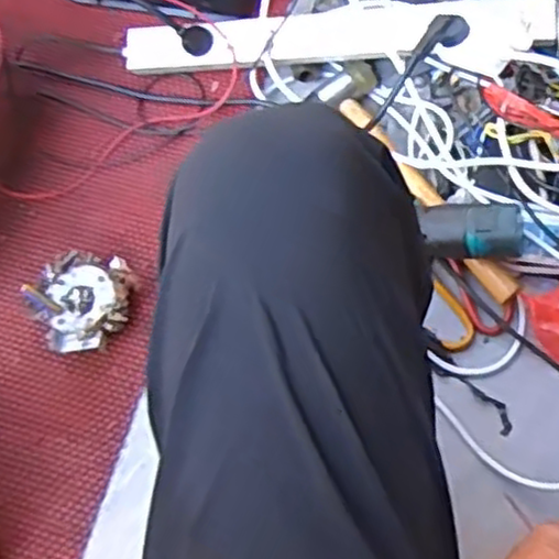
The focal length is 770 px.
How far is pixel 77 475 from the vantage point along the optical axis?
0.83 meters

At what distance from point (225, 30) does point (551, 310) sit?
459mm

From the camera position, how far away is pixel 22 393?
33.99 inches

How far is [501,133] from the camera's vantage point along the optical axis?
0.75 m

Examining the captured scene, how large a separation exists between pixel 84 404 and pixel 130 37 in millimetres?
394

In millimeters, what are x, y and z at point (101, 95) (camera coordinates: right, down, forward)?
(-208, -218, 904)

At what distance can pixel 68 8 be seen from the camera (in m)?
0.94

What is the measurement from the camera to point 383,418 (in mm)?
382

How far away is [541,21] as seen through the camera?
0.74m

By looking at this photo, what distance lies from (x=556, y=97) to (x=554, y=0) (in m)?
0.11

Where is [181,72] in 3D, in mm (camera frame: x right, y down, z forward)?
(-113, -238, 869)

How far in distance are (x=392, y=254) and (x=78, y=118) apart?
59.9cm

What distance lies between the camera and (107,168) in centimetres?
88.4

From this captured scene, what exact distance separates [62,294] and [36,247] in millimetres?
88

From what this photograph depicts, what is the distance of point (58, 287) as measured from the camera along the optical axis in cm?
82.5

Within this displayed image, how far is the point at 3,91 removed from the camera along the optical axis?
2.686ft

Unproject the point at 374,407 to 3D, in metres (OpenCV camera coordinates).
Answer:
(0.046, 0.058, 0.380)

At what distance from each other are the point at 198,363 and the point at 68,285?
1.543ft
